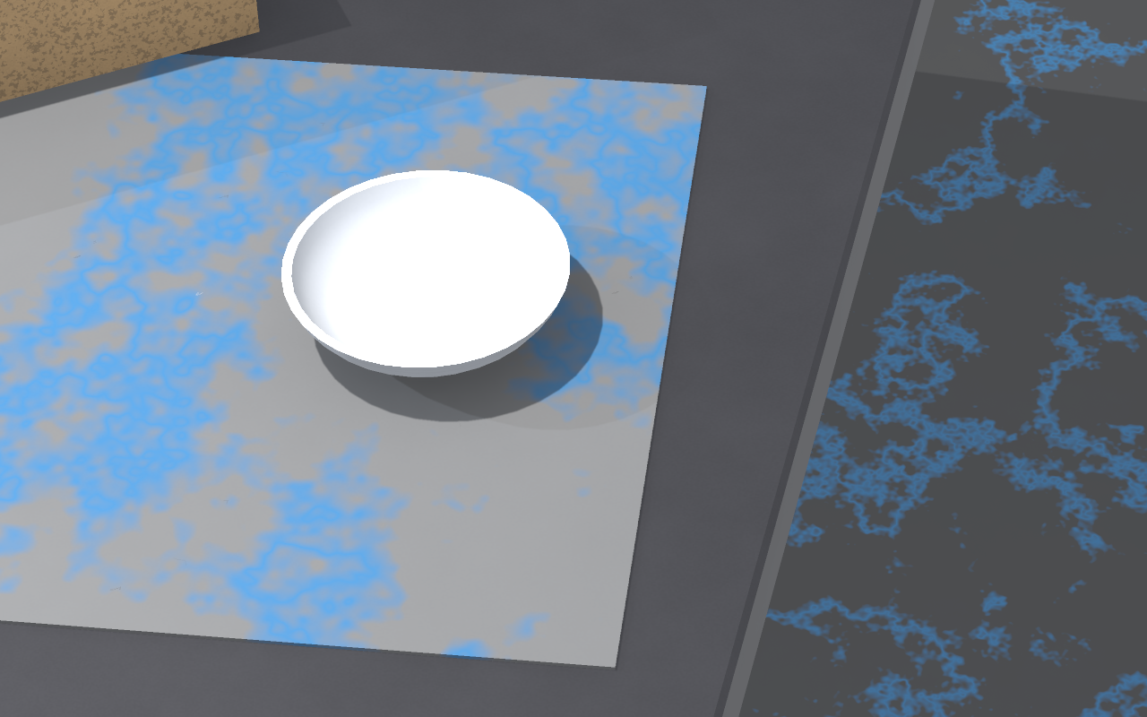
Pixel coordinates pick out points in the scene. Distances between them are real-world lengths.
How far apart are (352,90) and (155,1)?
0.068 meters

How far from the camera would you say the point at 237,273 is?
127.2 cm

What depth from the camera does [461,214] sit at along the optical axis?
4.171 ft

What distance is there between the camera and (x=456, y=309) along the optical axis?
1252 millimetres

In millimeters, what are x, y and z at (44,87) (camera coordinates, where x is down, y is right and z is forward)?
(-86, -168, 1335)

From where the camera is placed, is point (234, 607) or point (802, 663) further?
point (802, 663)

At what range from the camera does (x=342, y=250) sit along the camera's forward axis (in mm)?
1264

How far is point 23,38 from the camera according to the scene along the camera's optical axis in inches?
51.92

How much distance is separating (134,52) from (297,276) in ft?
0.438

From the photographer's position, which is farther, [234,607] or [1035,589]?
[1035,589]

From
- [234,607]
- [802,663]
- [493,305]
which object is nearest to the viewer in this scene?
[234,607]

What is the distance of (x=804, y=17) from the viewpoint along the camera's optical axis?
4.439 feet

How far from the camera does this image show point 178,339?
1.252 m

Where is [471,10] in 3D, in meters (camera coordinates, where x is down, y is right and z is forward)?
(-0.113, -0.033, 1.360)

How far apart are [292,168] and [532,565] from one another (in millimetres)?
187

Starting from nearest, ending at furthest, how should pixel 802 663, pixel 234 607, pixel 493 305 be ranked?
pixel 234 607 → pixel 493 305 → pixel 802 663

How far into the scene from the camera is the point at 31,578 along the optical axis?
1.184 meters

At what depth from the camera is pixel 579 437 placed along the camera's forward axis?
47.94 inches

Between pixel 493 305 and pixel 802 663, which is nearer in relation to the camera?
pixel 493 305

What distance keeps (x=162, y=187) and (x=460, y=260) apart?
0.102m

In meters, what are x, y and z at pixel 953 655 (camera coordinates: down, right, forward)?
(0.169, 0.216, 2.387)

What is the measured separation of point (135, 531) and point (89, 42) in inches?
7.98

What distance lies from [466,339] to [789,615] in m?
1.190
